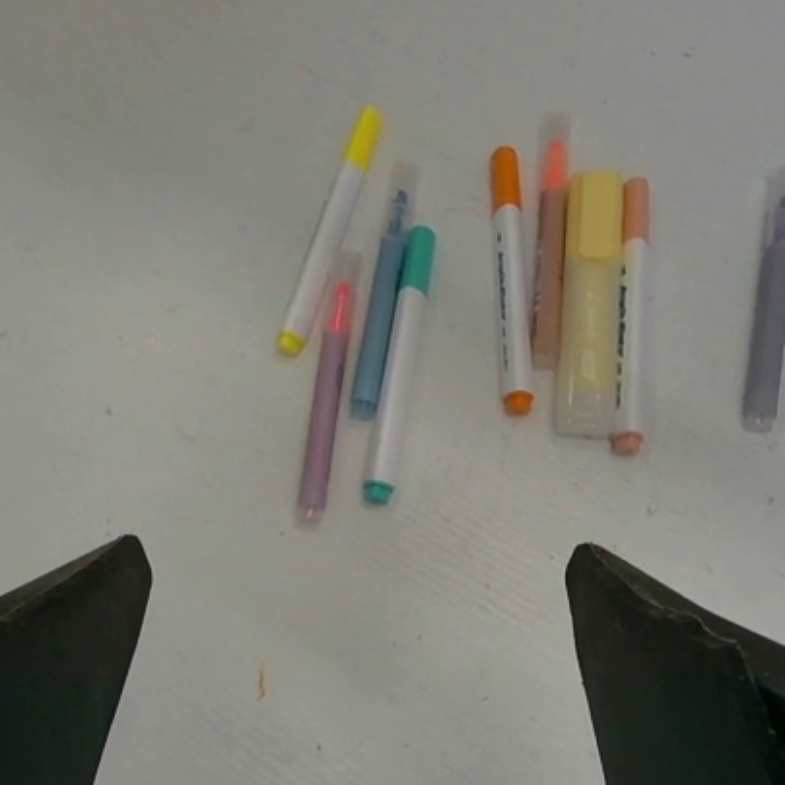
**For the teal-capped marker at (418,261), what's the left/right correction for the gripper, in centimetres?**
Right 1.9 cm

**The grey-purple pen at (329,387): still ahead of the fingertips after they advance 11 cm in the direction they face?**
Yes

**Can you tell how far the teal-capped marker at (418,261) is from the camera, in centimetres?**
About 32.9 cm

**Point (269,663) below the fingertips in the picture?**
Yes

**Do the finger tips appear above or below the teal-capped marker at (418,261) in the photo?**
Below

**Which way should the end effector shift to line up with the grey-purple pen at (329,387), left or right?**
Left

